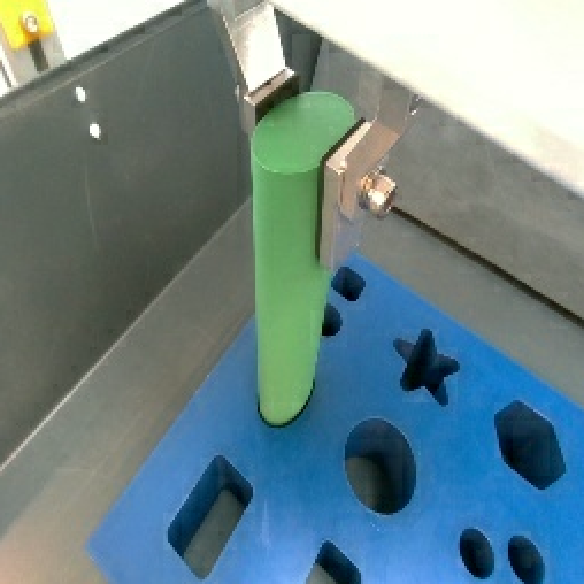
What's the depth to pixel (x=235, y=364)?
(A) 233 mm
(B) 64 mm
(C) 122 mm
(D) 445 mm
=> (A) 233 mm
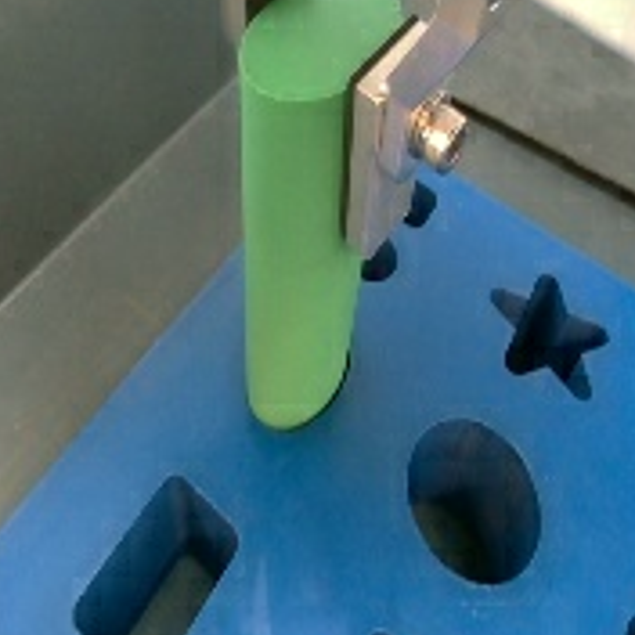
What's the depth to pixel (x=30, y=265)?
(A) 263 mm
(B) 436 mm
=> (A) 263 mm
